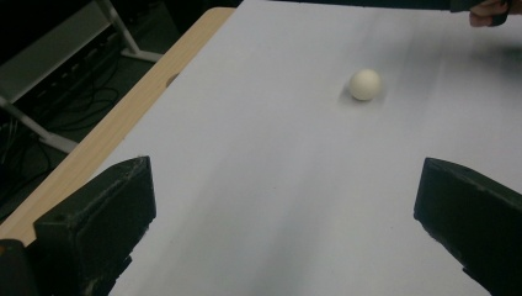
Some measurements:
Jaw opening for the ball, in inches? Return JSON. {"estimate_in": 1.5}
